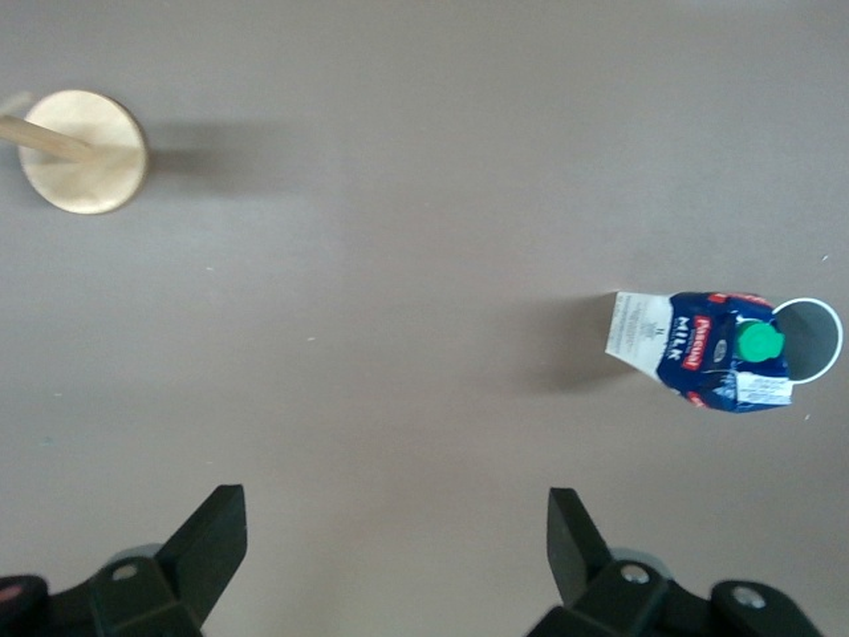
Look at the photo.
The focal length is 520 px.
The milk closer than 0.5 m to the fingertips? Yes
